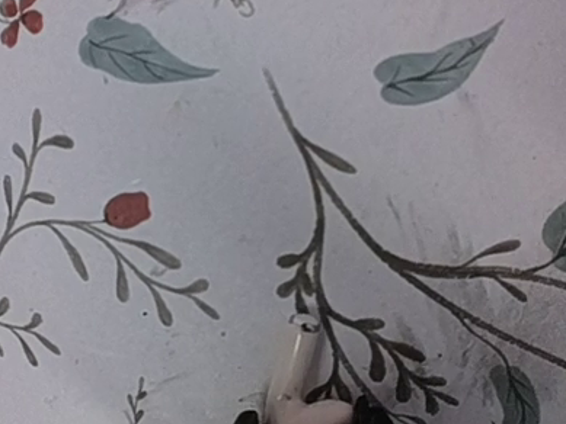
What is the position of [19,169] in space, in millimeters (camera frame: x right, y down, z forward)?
(-61, -9, 104)

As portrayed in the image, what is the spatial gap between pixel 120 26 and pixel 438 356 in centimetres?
9.4

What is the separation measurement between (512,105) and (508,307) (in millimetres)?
39

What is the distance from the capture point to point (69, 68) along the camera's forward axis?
0.10 metres

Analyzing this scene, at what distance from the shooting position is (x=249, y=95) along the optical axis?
0.09m

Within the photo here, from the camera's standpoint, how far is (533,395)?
0.09 m

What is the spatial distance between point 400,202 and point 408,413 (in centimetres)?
4.4

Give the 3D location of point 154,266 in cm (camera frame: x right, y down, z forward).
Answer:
(-2.6, 1.1, 10.1)

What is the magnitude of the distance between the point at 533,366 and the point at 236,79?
83 mm

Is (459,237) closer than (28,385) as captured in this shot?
Yes

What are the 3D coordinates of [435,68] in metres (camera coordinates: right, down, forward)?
(0.028, -0.026, 0.086)

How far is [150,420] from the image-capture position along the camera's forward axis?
0.348 feet

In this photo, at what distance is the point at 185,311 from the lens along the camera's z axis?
0.10 metres

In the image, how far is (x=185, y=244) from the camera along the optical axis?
0.10 m

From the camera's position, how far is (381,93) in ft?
0.29

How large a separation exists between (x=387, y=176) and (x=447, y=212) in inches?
0.52

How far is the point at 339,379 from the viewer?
3.81 inches

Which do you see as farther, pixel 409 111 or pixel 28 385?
pixel 28 385

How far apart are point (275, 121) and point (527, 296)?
0.196 ft

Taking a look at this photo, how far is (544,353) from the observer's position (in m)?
0.09
